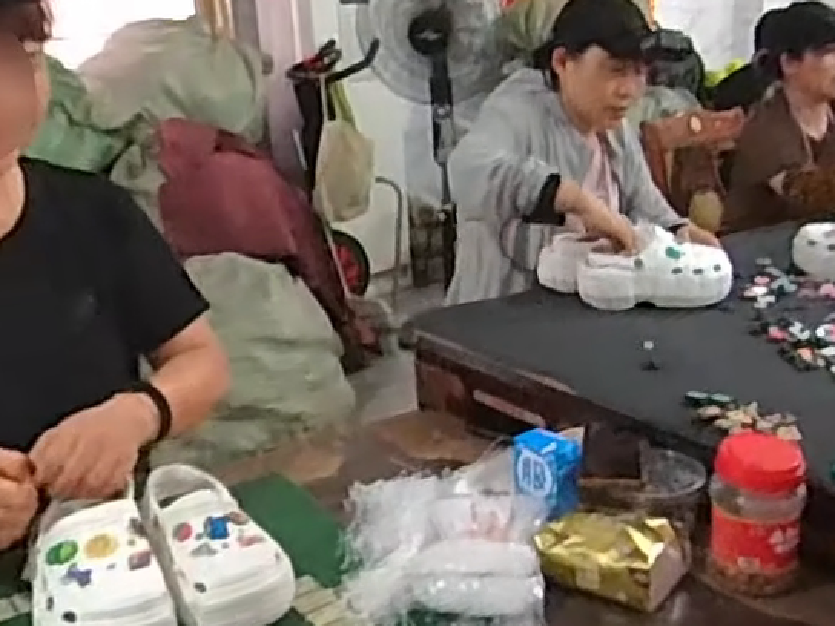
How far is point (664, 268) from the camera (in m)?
1.64
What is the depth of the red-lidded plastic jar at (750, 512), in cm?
102.4
